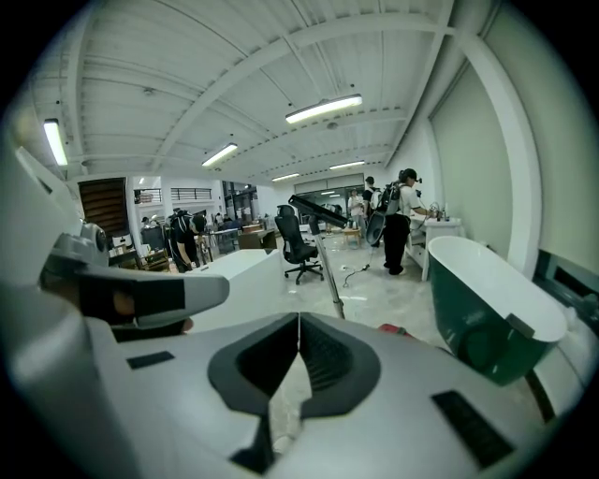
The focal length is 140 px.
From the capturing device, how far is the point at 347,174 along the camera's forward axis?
14.910 feet

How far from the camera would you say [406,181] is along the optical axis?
1523 mm

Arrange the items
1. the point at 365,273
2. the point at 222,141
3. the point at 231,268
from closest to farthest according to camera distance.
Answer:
the point at 231,268 < the point at 365,273 < the point at 222,141

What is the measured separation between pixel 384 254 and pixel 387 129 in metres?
3.118

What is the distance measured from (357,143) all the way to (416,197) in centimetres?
320.0

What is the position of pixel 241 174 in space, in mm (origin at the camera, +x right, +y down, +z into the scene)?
(-2202, -2503, 4779)

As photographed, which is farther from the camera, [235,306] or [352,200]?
[352,200]

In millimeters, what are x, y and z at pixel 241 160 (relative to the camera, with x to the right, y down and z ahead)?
(-1697, -2298, 3518)

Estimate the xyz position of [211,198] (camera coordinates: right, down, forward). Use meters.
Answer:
(-3.449, -1.651, 4.845)

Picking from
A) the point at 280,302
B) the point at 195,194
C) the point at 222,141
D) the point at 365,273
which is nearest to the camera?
the point at 280,302

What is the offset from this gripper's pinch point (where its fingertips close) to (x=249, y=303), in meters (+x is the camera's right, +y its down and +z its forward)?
(-0.486, 0.547, 1.144)

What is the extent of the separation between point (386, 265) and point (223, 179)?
574.6cm

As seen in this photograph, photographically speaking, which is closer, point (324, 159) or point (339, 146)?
point (339, 146)

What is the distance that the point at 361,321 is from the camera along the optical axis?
3.748ft

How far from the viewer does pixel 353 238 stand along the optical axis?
165.10 inches

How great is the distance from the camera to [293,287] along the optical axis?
6.354 feet

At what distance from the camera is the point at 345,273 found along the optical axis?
84.33 inches

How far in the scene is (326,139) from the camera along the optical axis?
130.06 inches

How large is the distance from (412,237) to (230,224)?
17.441 ft

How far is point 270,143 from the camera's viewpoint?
3027mm

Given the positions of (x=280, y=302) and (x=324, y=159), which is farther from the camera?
(x=324, y=159)

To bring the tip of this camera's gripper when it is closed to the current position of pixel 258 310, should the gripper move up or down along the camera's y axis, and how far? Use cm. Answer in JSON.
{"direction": "down", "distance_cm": 66.9}

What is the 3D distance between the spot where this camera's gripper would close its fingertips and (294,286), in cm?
193.7

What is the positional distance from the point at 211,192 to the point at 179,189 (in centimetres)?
121.0

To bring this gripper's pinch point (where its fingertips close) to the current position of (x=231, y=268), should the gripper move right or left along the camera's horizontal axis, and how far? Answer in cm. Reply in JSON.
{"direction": "left", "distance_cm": 70.4}

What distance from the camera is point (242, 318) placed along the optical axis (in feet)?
3.757

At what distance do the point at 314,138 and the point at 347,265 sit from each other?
3240 millimetres
